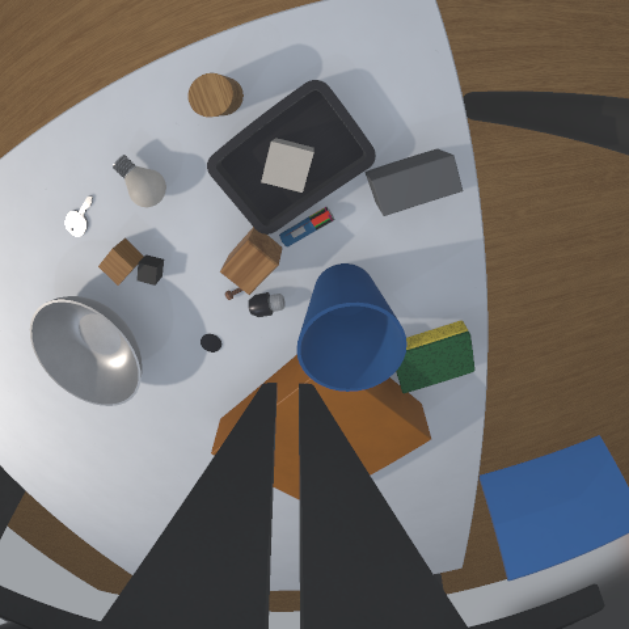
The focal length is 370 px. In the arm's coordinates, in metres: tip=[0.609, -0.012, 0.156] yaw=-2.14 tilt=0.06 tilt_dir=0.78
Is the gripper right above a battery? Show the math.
Battery: pixel (307, 227)
Going straight down, the gripper lands at: (306, 192)
Offset right in the picture ≈ 0.002 m
Offset up in the picture ≈ -0.029 m
Picture right, in the arm's axes = (cos(yaw), sin(yaw)) = (cos(-2.14), sin(-2.14)) = (-0.539, -0.842)
Picture up, in the arm's axes = (-sin(yaw), cos(yaw)) = (0.842, -0.539)
Move = offset right × picture right + offset up × picture up = 0.002 × (-0.539, -0.842) + (-0.029) × (0.842, -0.539) = (-0.025, 0.014) m
New position = tip + move = (0.609, -0.012) + (-0.025, 0.014) = (0.584, 0.002) m
Length of the move = √((-0.025)² + 0.014²) = 0.029 m
Lined up (within 0.02 m)? 0.029 ≥ 0.02, so no
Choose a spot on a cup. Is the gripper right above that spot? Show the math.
Cup: pixel (349, 333)
Going straight down, the gripper lands at: (306, 192)
Offset right in the picture ≈ 0.046 m
Offset up in the picture ≈ -0.128 m
Picture right, in the arm's axes = (cos(yaw), sin(yaw)) = (cos(-2.14), sin(-2.14)) = (-0.539, -0.842)
Picture up, in the arm's axes = (-sin(yaw), cos(yaw)) = (0.842, -0.539)
Move = offset right × picture right + offset up × picture up = 0.046 × (-0.539, -0.842) + (-0.128) × (0.842, -0.539) = (-0.133, 0.030) m
New position = tip + move = (0.609, -0.012) + (-0.133, 0.030) = (0.476, 0.018) m
Length of the move = √((-0.133)² + 0.030²) = 0.136 m
Lined up (within 0.02 m)? 0.136 ≥ 0.02, so no
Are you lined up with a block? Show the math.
Block: pixel (287, 164)
Going straight down, the gripper lands at: (306, 192)
Offset right in the picture ≈ -0.014 m
Offset up in the picture ≈ 0.030 m
Picture right, in the arm's axes = (cos(yaw), sin(yaw)) = (cos(-2.14), sin(-2.14)) = (-0.539, -0.842)
Picture up, in the arm's axes = (-sin(yaw), cos(yaw)) = (0.842, -0.539)
Move = offset right × picture right + offset up × picture up = -0.014 × (-0.539, -0.842) + 0.030 × (0.842, -0.539) = (0.033, -0.004) m
New position = tip + move = (0.609, -0.012) + (0.033, -0.004) = (0.642, -0.016) m
Length of the move = √(0.033² + (-0.004)²) = 0.033 m
Lined up (within 0.02 m)? 0.033 ≥ 0.02, so no
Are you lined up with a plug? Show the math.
Plug: pixel (265, 304)
Going straight down, the gripper lands at: (306, 192)
Offset right in the picture ≈ -0.035 m
Offset up in the picture ≈ -0.104 m
Picture right, in the arm's axes = (cos(yaw), sin(yaw)) = (cos(-2.14), sin(-2.14)) = (-0.539, -0.842)
Picture up, in the arm's axes = (-sin(yaw), cos(yaw)) = (0.842, -0.539)
Move = offset right × picture right + offset up × picture up = -0.035 × (-0.539, -0.842) + (-0.104) × (0.842, -0.539) = (-0.069, 0.086) m
New position = tip + move = (0.609, -0.012) + (-0.069, 0.086) = (0.540, 0.074) m
Length of the move = √((-0.069)² + 0.086²) = 0.110 m
Lined up (within 0.02 m)? 0.110 ≥ 0.02, so no
